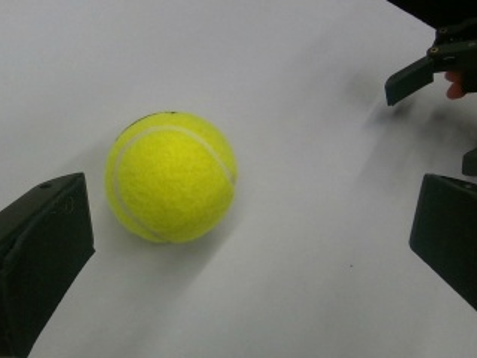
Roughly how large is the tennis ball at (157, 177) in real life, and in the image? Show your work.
Physical span ≈ 6.1 cm
Edges: (105, 177), (236, 177)
Span in pixels = 236 − 105 = 131 px
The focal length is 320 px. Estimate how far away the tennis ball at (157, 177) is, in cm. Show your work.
Distance from the camera = focal length × physical span / span in pixels = 320 × 6.1 / 131 = 14.9 cm
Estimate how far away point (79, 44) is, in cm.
24.5
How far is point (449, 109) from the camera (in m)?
0.320
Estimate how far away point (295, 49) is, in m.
0.308
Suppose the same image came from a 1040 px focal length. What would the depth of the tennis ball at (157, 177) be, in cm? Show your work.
Distance from the camera = focal length × physical span / span in pixels = 1040 × 6.1 / 131 = 48.4 cm
